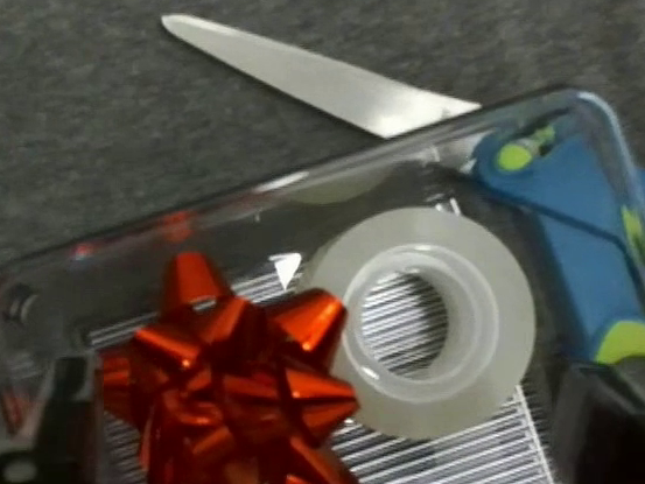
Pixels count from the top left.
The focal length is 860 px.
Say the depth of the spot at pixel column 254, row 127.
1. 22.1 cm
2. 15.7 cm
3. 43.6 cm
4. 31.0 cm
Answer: 1
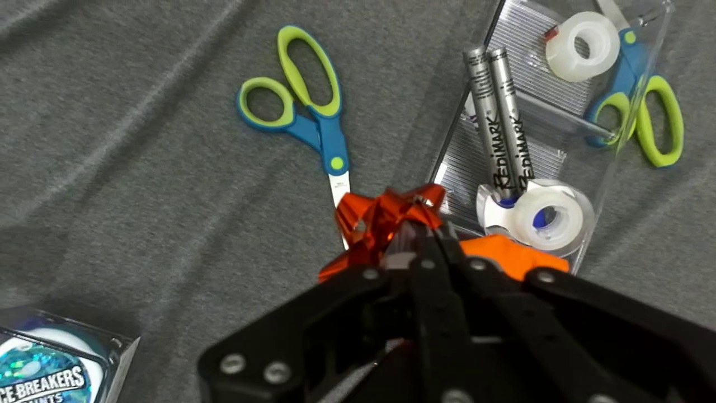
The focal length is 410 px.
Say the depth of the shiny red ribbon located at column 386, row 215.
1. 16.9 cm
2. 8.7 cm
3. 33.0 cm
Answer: 1
